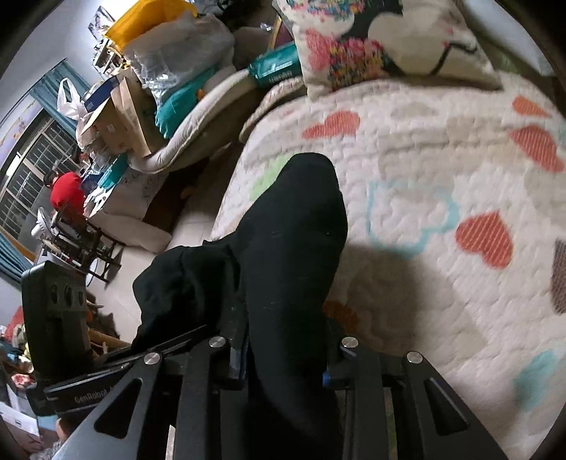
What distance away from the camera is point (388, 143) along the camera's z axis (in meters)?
0.220

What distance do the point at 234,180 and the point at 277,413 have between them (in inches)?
13.87

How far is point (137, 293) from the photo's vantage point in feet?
0.451

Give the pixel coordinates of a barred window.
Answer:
(32, 176)

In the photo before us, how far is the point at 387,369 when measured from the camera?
2.58 inches

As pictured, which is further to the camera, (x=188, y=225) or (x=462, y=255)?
(x=188, y=225)

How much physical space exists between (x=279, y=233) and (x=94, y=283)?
2609 mm

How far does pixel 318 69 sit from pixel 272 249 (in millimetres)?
377

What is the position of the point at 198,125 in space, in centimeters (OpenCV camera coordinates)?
(-20.7, -30.1, 46.6)

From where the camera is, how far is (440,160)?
6.98 inches

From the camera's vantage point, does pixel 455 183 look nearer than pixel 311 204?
No

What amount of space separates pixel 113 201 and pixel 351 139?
3.610 feet

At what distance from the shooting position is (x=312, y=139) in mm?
289

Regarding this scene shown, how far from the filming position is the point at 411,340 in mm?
132

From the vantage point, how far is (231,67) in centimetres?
55.0

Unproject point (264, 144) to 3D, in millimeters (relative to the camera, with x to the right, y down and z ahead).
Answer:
(-28, -176, 356)

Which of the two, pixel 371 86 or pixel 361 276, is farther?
pixel 371 86

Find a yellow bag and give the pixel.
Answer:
(148, 21)

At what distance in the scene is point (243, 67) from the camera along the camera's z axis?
564 millimetres
